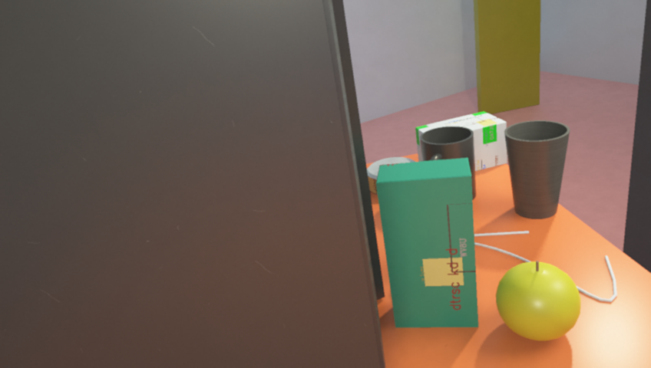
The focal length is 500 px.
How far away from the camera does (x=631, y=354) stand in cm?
43.0

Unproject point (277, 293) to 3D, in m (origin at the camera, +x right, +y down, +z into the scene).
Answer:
(-0.034, 0.078, 0.354)

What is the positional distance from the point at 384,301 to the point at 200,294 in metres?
0.253

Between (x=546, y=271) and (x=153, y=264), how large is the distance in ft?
1.098

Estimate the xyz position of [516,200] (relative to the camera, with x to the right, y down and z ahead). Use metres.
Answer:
(0.253, 0.022, 0.659)

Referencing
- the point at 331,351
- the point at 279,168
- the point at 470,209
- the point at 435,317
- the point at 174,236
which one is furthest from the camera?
the point at 435,317

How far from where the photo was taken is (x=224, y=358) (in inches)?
14.93

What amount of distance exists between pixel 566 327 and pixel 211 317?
0.303 meters

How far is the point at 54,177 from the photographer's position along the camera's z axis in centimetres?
31.8

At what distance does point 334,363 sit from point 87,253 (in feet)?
0.643

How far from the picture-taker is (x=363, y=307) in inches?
14.09

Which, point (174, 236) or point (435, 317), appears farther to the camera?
point (435, 317)

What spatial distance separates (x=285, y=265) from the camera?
0.344 metres

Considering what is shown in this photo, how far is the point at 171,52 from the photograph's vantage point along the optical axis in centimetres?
28.5

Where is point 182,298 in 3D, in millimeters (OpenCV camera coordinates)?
(-103, 82, 356)

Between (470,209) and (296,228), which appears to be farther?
(470,209)

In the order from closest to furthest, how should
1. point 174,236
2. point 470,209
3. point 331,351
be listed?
point 174,236 → point 331,351 → point 470,209

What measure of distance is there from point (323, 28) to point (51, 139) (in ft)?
0.596

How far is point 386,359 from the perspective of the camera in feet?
1.543

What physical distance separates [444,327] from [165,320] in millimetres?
274

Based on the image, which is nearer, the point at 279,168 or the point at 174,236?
the point at 279,168

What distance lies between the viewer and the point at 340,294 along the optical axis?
0.353m

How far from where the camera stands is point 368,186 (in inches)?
19.50
